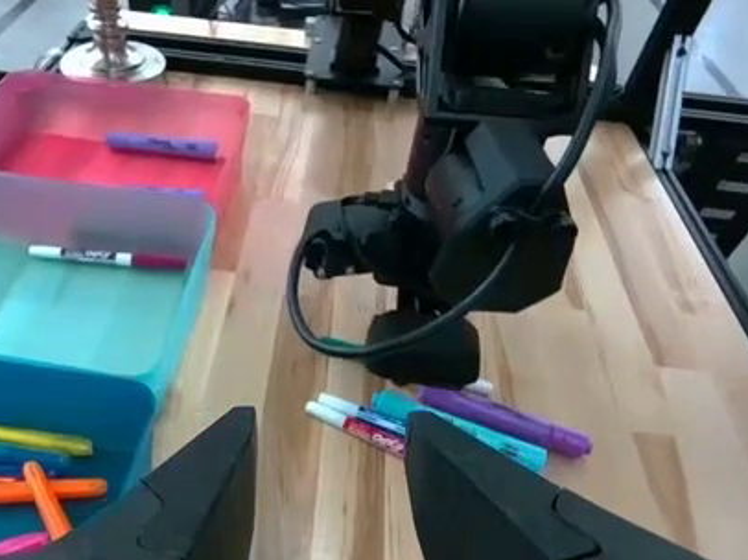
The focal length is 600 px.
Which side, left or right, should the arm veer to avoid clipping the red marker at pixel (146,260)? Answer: Right
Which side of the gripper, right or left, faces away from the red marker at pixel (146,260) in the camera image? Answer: Right
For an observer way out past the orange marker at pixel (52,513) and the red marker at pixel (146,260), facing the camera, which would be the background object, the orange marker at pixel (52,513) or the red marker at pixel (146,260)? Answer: The orange marker
